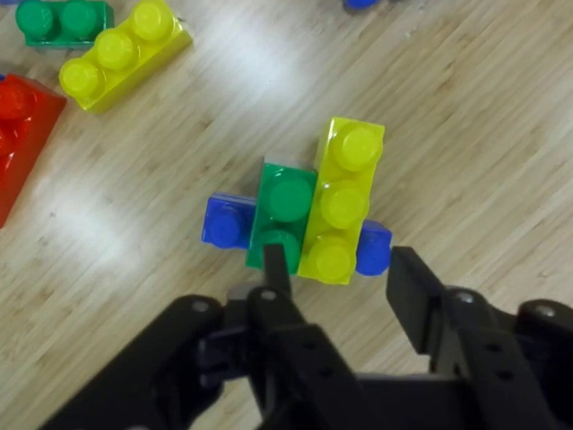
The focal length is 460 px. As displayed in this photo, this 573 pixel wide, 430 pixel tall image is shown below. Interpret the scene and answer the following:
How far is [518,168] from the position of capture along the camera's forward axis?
38.5cm

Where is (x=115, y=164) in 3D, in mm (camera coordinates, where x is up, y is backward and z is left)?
(42, -369, 141)

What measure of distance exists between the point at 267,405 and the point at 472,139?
32.8 centimetres

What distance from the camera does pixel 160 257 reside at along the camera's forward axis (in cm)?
38.3

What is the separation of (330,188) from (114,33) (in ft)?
0.598

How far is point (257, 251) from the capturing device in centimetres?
25.8

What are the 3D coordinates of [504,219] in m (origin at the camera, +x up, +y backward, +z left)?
(-0.004, -0.392, -0.181)

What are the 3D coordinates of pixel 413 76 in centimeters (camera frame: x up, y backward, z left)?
(10.9, -36.8, -9.9)

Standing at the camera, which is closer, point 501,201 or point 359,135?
point 359,135

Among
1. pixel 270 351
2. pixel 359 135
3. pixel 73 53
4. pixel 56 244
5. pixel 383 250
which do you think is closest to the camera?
pixel 270 351

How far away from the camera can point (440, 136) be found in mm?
377

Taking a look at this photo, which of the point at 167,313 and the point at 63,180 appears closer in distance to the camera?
the point at 167,313

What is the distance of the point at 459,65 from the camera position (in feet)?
1.208

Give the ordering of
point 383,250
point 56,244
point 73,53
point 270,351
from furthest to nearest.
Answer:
point 56,244
point 73,53
point 383,250
point 270,351

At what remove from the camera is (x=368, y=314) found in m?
0.400

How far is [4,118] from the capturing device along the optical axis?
31.0 centimetres

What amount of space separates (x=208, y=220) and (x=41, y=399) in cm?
26.1

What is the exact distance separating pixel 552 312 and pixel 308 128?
0.271 meters

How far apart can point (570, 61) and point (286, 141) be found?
230 mm

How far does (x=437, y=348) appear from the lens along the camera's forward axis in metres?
0.132

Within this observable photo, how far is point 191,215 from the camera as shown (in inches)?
14.89

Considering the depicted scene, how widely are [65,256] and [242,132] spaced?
7.28 inches
